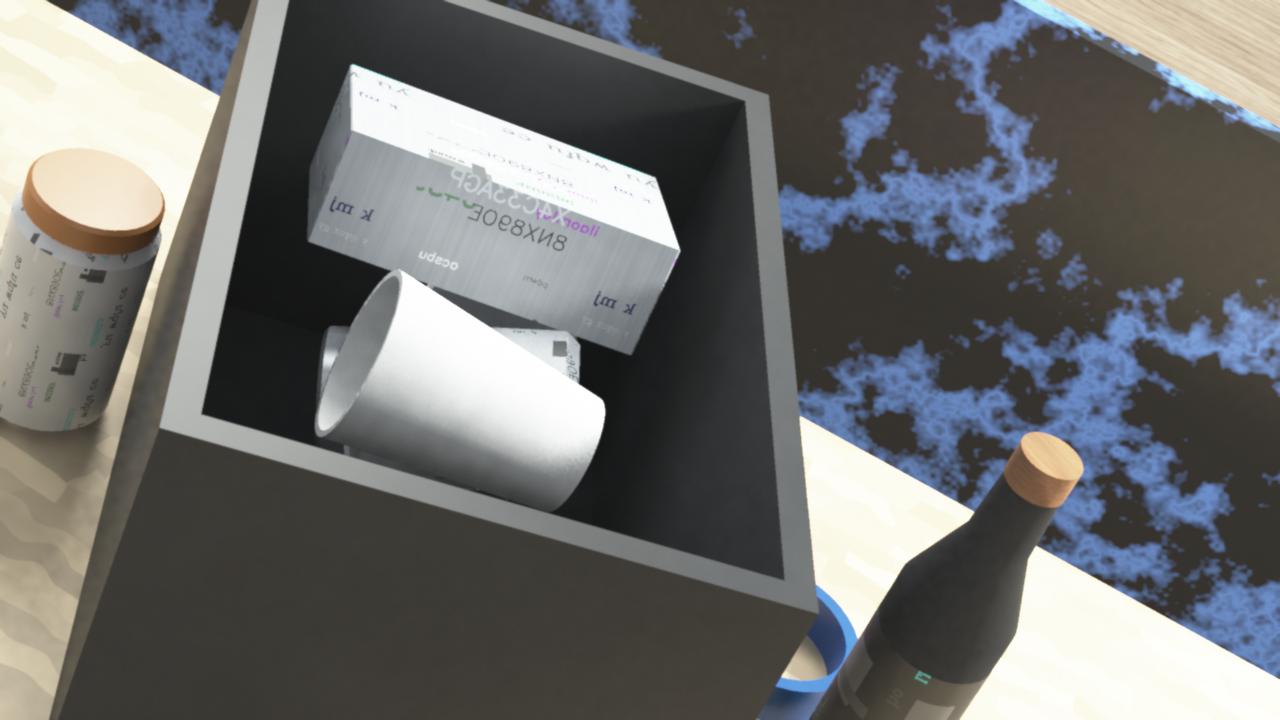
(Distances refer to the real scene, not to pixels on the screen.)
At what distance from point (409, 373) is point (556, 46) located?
271 mm

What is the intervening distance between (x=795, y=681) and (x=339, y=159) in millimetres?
352

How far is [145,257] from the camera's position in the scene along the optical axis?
44.41 inches

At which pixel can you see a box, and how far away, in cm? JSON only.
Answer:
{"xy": [489, 211], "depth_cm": 108.5}

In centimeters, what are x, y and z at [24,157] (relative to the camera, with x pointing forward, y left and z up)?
(133.4, 33.8, 11.1)

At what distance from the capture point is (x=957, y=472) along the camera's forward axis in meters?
1.642

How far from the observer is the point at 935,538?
138.1cm

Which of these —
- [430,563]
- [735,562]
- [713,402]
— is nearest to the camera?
[430,563]

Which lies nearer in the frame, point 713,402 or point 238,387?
point 713,402

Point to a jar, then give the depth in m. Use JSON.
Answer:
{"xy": [73, 284], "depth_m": 1.113}

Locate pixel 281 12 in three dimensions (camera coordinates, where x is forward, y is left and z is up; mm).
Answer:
(1121, 165, 160)

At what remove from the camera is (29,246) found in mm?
1109

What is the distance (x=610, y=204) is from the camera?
1.120 metres

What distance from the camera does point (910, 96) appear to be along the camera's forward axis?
1.521 m

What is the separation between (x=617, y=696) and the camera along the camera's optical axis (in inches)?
37.86

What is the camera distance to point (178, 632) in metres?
0.938

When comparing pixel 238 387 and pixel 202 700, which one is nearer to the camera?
pixel 202 700

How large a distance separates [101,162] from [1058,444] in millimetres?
461

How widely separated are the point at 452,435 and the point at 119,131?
0.468 meters
